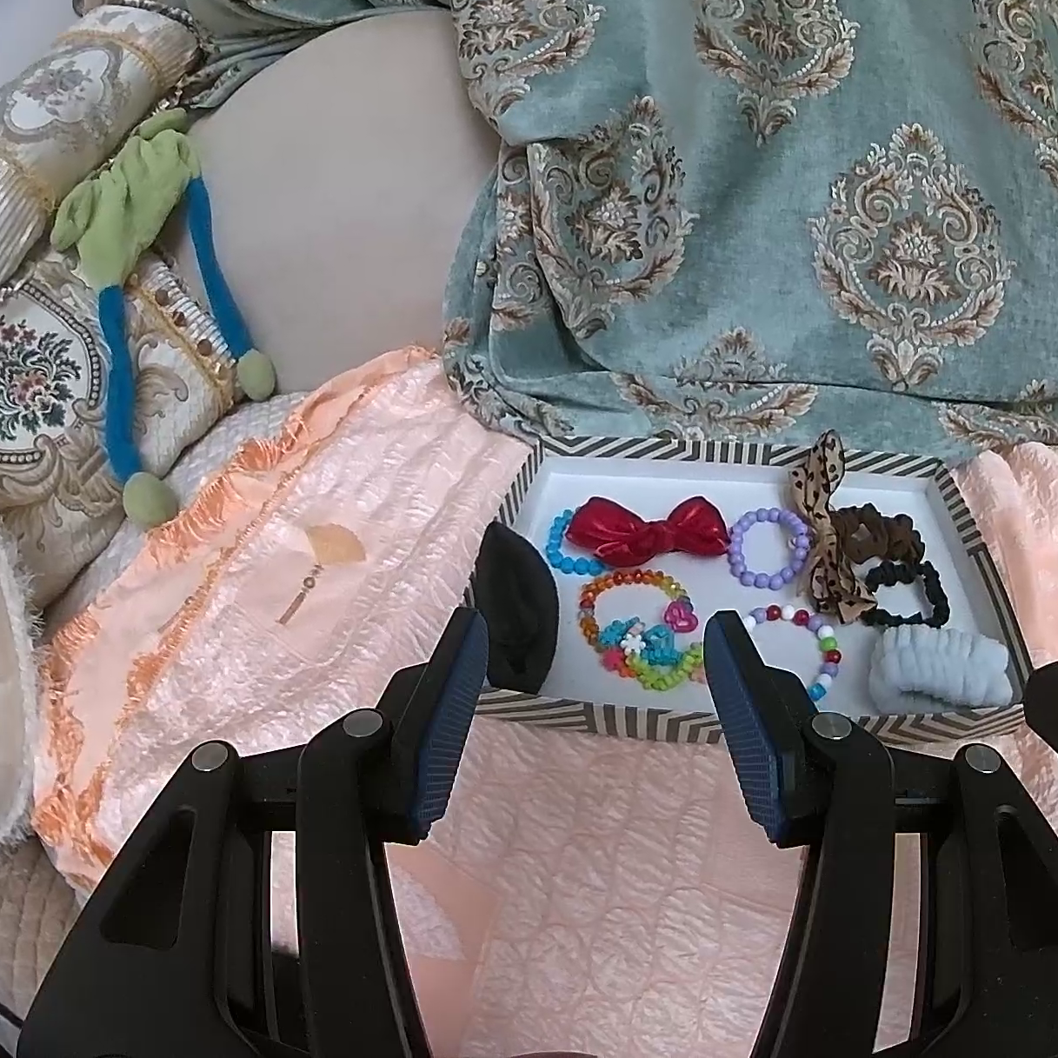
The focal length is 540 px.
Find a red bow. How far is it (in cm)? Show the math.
Position in the image: (607, 529)
Edge pixels: (567, 532), (727, 531)
Span in pixels = √((727 - 567)² + (532 - 531)²) = 160 px
Actual span ≈ 10.9 cm
Depth = focal length · actual span / span in pixels = 540 · 10.9 / 160 = 36.8 cm
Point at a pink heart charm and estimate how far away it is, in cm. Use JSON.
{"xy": [679, 616], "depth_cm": 30.9}
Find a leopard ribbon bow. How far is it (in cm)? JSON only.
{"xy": [834, 588], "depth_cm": 30.4}
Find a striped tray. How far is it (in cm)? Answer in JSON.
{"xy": [645, 475], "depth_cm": 42.2}
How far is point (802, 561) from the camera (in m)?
0.333
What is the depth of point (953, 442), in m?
0.408
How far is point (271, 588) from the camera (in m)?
0.358
